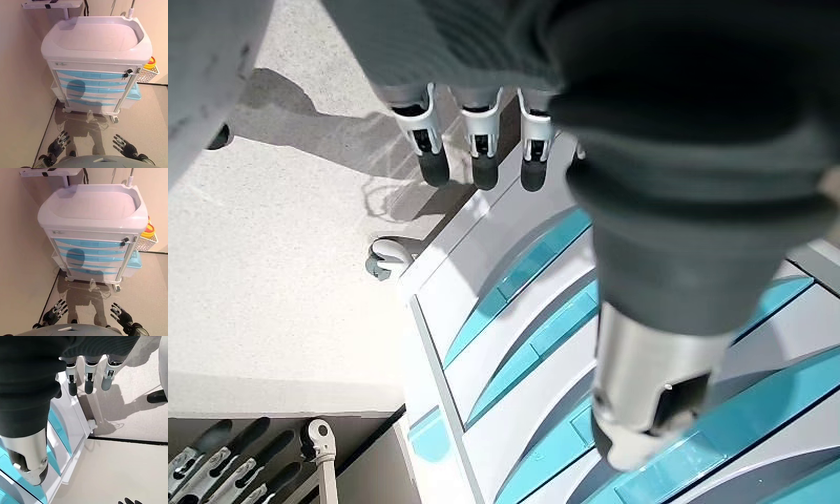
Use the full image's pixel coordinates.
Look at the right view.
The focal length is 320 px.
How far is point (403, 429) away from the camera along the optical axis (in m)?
1.422

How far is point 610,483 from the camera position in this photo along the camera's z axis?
33.8 cm

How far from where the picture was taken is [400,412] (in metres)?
1.374

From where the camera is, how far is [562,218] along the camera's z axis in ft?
1.637

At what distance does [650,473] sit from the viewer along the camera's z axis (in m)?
0.317

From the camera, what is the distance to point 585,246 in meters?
0.454

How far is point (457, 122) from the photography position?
72.4 cm

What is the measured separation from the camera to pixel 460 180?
0.816 meters
